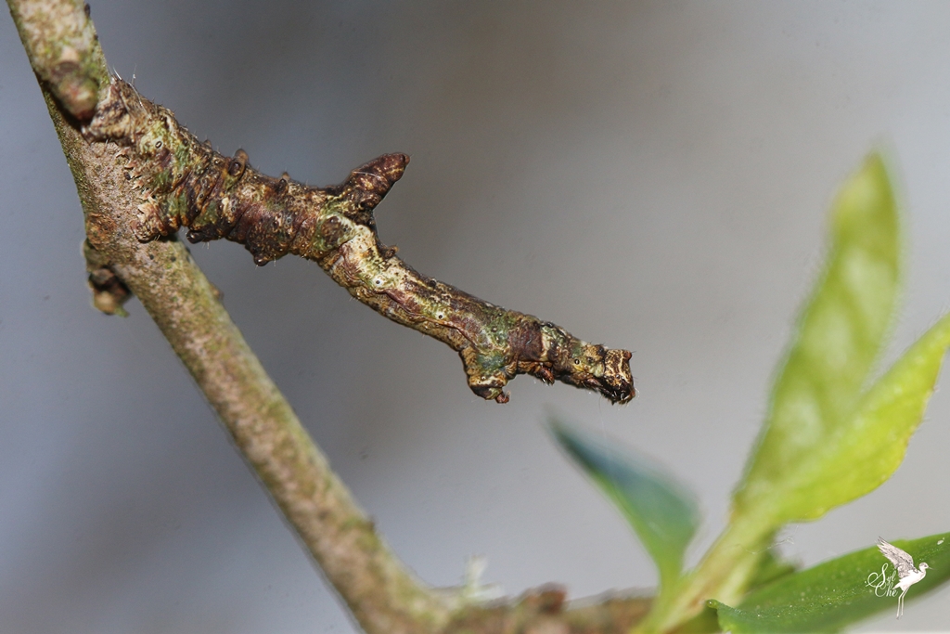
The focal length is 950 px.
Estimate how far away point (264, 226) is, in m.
0.042
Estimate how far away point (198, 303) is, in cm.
4.5
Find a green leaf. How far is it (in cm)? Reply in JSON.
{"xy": [828, 351], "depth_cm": 5.2}
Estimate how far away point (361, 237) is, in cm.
4.3
